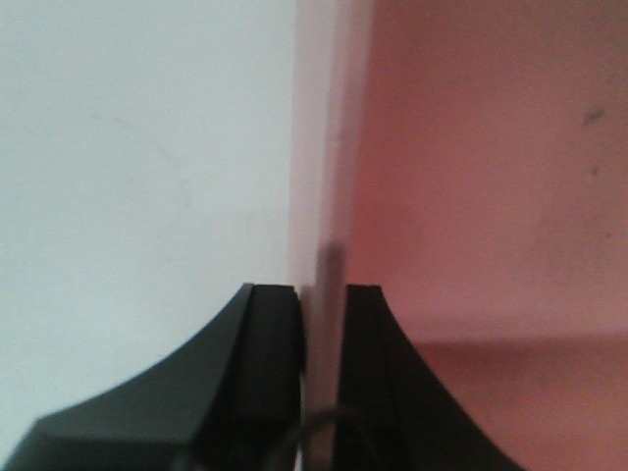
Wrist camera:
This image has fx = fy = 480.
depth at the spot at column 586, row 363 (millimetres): 217
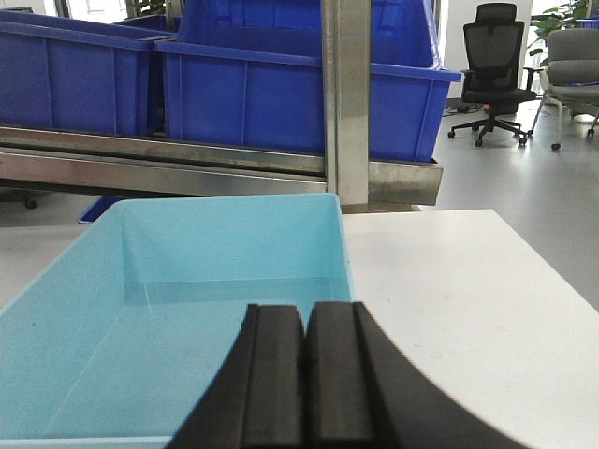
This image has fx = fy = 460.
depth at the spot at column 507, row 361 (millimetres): 401
